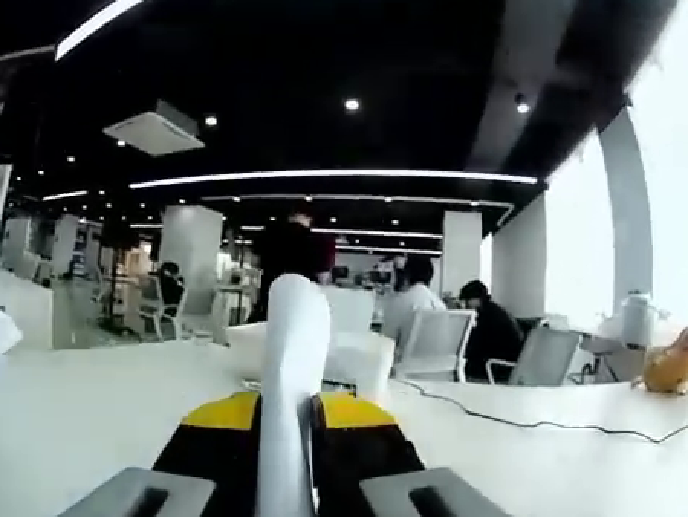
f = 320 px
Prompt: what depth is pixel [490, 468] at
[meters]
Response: 0.42 m

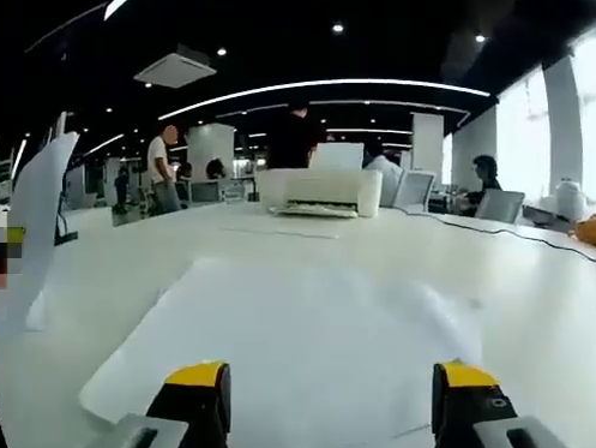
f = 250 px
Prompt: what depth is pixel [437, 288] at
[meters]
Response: 0.26 m

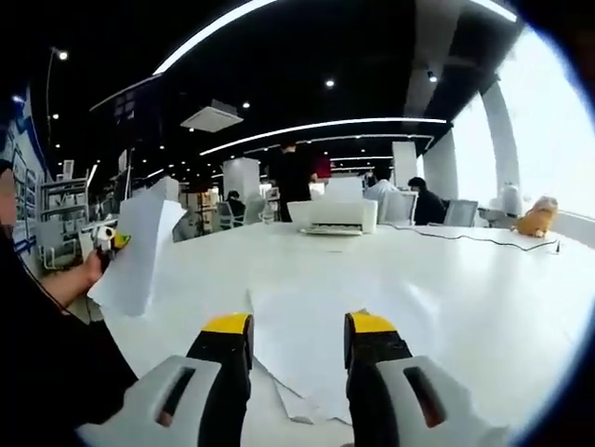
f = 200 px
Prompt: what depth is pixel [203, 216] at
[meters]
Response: 4.62 m

